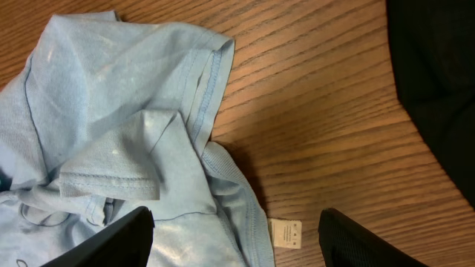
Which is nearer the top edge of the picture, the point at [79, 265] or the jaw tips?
the jaw tips
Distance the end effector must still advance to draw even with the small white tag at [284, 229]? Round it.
8 cm
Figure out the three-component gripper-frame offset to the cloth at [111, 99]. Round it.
left by 9 cm, up by 2 cm, forward by 10 cm
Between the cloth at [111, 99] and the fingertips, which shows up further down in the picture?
the fingertips
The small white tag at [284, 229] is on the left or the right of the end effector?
right
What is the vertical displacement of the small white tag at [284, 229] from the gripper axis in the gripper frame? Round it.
down by 9 cm
